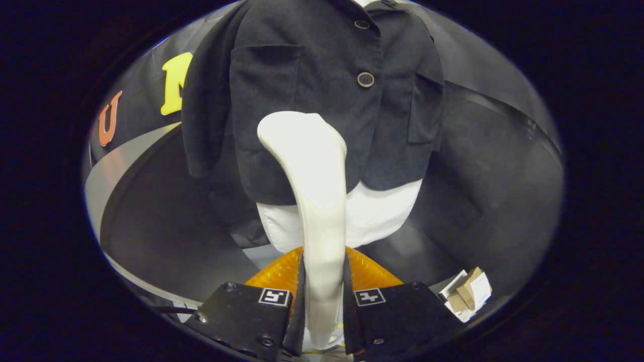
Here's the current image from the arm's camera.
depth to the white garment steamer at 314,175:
12.2 cm
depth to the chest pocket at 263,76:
11.9 cm
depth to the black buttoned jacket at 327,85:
14.5 cm
